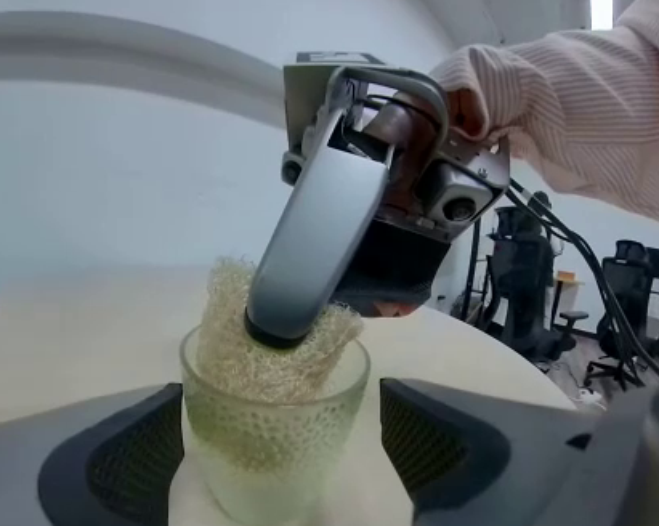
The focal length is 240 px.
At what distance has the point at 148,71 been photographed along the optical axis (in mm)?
492

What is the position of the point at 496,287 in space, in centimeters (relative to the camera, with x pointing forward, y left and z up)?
(134.9, -100.9, -14.5)

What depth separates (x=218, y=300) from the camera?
0.082 meters

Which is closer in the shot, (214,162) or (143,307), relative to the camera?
(143,307)

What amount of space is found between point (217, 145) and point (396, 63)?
113.8 cm

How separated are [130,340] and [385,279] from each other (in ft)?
0.954

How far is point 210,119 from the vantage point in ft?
2.172

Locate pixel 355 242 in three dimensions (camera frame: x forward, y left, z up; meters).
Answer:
(0.075, -0.008, 0.006)

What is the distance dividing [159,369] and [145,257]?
0.545 meters

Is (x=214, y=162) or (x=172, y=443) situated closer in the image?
(x=172, y=443)

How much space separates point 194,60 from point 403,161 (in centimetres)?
86.9

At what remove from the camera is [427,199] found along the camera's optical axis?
121mm

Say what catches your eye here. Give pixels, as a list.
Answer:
- clear glass cup [270,441]
- pale yellow mesh sponge [233,339]

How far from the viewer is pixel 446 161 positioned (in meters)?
0.108

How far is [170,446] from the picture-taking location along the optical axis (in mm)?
55

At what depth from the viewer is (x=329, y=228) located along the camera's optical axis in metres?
0.075

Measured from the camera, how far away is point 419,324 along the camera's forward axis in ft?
1.436

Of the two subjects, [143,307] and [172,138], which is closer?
[143,307]
